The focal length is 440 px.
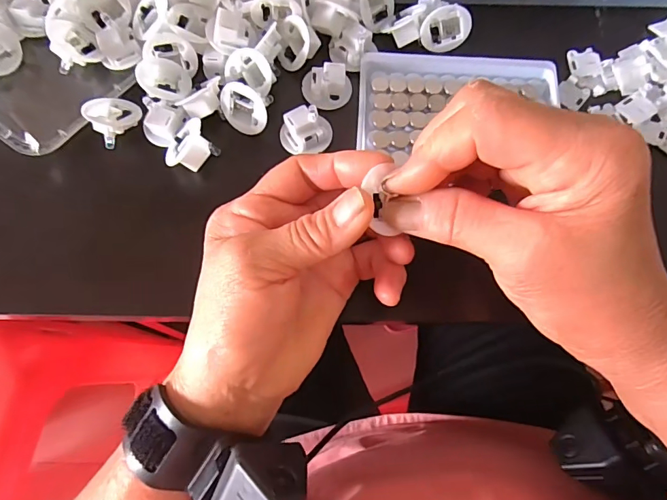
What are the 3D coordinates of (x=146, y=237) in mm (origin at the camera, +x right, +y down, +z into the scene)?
(-118, -8, 276)

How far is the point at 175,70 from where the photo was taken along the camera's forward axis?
29.0 centimetres

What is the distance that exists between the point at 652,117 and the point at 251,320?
0.936 ft

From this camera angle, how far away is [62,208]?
279 millimetres

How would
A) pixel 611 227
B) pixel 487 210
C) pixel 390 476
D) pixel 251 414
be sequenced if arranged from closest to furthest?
pixel 611 227
pixel 487 210
pixel 251 414
pixel 390 476

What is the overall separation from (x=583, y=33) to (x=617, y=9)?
0.091 feet

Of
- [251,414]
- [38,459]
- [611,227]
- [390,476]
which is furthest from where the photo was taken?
[38,459]

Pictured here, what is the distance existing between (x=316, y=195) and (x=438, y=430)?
22.3cm

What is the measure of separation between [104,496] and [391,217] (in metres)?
0.191

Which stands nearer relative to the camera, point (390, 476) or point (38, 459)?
point (390, 476)

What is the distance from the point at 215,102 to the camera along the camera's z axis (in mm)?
280

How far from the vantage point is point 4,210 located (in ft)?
0.902

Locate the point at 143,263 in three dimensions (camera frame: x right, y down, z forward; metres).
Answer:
(-0.117, 0.008, 0.270)

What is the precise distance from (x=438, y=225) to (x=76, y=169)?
0.800ft

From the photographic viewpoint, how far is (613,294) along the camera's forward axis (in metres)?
0.154

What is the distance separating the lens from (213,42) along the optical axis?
0.937 ft

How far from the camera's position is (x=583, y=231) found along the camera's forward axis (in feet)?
0.487

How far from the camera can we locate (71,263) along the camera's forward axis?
267mm

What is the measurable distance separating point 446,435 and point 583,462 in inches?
4.49

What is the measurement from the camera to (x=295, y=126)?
271mm

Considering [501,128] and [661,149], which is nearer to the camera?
[501,128]

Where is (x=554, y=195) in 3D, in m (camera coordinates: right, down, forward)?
(0.078, -0.019, 0.155)

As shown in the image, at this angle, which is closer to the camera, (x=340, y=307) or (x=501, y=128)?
(x=501, y=128)
